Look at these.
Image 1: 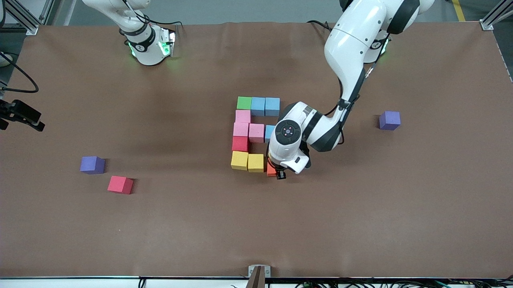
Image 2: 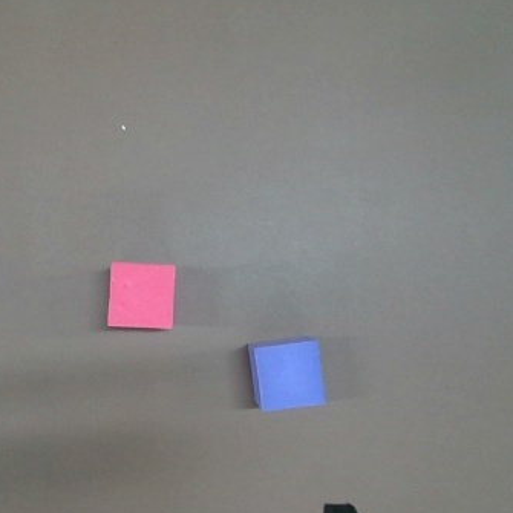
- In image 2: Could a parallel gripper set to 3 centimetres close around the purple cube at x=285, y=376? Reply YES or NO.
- NO
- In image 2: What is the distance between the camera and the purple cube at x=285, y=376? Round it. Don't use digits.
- fifty-four centimetres
